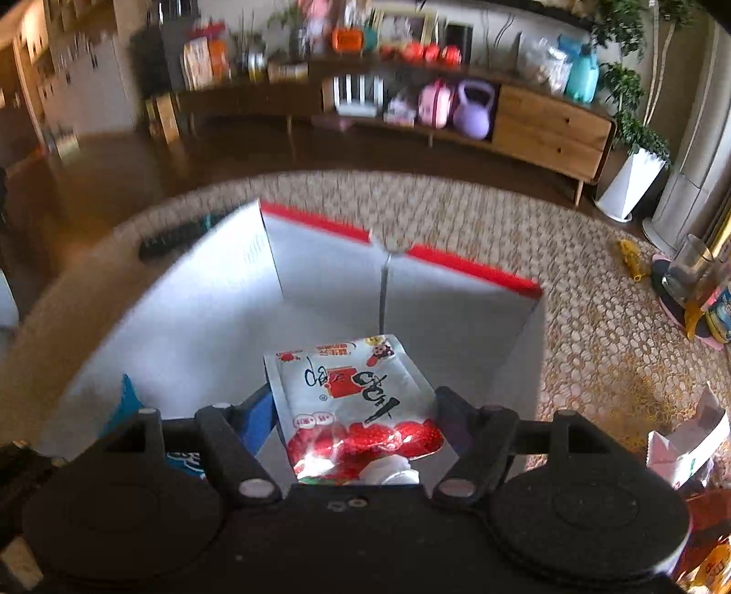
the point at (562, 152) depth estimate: 114 centimeters.
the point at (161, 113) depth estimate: 170 centimeters.
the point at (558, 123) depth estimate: 106 centimeters.
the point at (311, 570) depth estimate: 4 centimeters.
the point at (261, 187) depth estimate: 43 centimeters.
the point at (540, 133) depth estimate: 113 centimeters.
